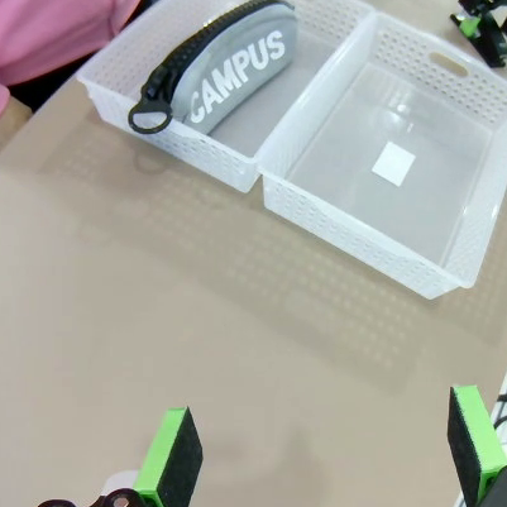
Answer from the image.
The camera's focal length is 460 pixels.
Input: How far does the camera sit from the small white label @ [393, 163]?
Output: about 48.9 cm
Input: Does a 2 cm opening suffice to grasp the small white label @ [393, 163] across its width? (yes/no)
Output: no
